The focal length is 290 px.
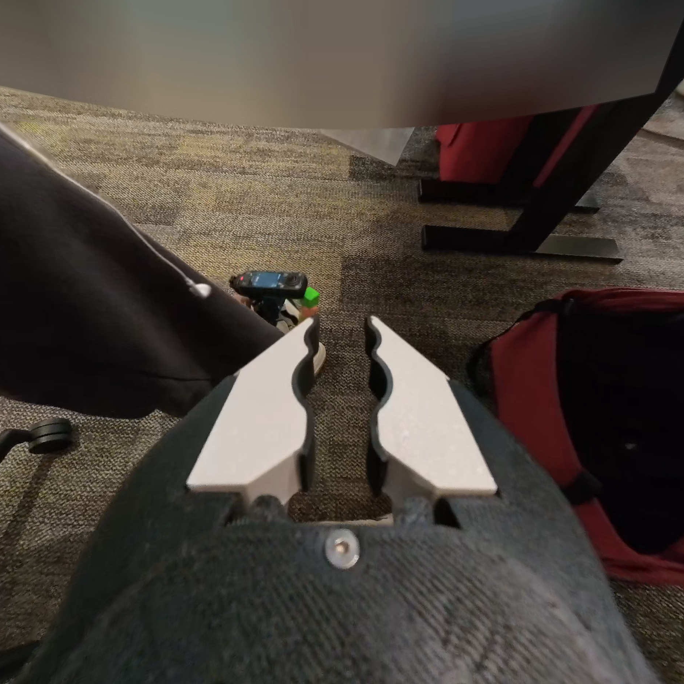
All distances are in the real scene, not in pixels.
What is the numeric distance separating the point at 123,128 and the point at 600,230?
1.650m

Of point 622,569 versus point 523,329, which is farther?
point 523,329

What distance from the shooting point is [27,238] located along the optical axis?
19.3 centimetres

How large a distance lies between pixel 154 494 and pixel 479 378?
724mm

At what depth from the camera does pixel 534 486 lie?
0.063 m

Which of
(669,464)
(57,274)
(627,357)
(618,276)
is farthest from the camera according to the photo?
(618,276)

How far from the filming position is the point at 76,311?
0.752 ft

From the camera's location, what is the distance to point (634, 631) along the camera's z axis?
486 mm

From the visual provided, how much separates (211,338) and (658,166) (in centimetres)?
160.9

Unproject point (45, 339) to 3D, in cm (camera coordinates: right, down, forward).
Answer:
(-22.9, -0.2, 23.0)

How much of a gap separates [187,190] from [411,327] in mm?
821

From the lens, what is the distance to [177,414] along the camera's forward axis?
37.1 centimetres

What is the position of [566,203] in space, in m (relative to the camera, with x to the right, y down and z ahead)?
(0.534, -0.327, 0.696)

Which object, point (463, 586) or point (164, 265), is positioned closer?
point (463, 586)

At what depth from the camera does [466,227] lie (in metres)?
0.900

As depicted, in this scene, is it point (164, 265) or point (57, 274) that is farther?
point (164, 265)

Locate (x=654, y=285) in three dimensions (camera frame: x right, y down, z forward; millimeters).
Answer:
(874, -157, 817)

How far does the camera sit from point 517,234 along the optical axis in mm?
803

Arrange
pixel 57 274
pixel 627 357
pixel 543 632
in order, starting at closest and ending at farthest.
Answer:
1. pixel 543 632
2. pixel 57 274
3. pixel 627 357

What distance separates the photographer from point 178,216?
2.925ft

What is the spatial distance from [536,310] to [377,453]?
1.704 feet

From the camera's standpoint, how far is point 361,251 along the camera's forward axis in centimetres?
85.0

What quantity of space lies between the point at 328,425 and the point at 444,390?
1.868 feet
